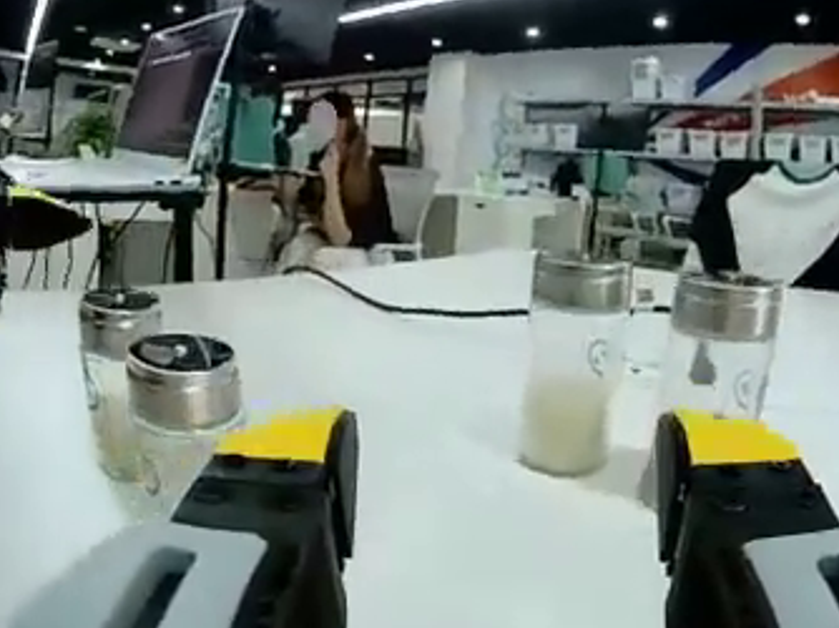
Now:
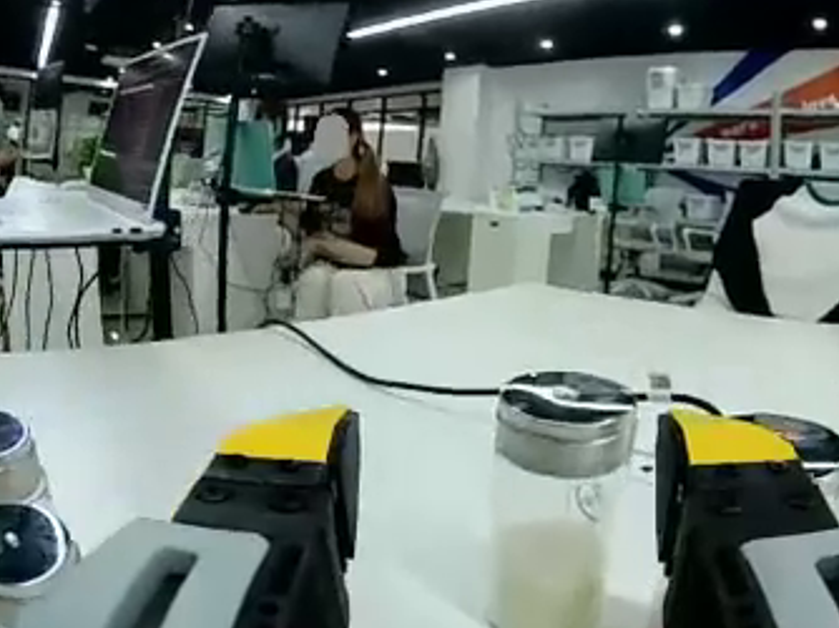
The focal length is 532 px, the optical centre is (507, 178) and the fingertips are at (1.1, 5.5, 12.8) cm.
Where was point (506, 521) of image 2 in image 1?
[532, 374]
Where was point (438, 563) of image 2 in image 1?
[466, 424]
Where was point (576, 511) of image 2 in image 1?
[589, 368]
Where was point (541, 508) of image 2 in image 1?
[561, 366]
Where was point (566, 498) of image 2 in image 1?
[581, 358]
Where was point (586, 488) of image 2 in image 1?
[596, 350]
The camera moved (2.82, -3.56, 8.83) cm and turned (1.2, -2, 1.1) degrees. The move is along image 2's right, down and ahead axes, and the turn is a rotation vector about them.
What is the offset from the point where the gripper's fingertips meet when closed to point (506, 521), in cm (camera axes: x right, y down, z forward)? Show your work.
Same point in image 1: (532, 374)
Lens distortion: too large to triangulate
Depth ~ 17.5 cm
Right of the camera ~ 0.0 cm
Down from the camera ~ 13.3 cm
Offset = (right, down, depth) - fingertips = (0.0, 13.3, 17.5) - (1.1, 5.5, 12.8) = (-1.1, 7.8, 4.7) cm
Would closing now pinch that exact spot? no
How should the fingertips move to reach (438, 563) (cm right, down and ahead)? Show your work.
Same point in image 1: (466, 424)
Lens distortion: too large to triangulate
Depth ~ 22.4 cm
Right of the camera ~ -3.6 cm
Down from the camera ~ 20.3 cm
Offset = (right, down, depth) - fingertips = (-3.6, 20.3, 22.4) - (1.1, 5.5, 12.8) = (-4.7, 14.8, 9.6) cm
Would closing now pinch that exact spot? no
